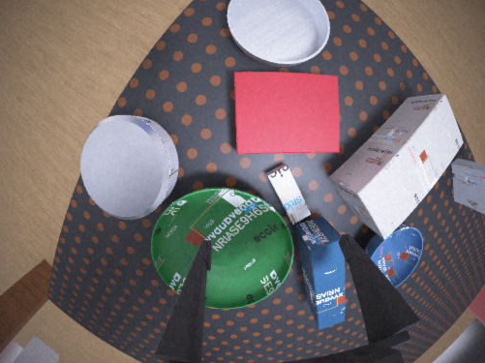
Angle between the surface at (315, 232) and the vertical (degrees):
0 degrees
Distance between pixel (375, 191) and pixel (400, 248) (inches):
5.3 in
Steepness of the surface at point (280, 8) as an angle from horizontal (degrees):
0 degrees
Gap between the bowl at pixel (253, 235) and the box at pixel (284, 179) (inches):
0.5 in
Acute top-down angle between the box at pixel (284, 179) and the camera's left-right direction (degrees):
61 degrees
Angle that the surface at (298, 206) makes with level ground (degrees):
0 degrees
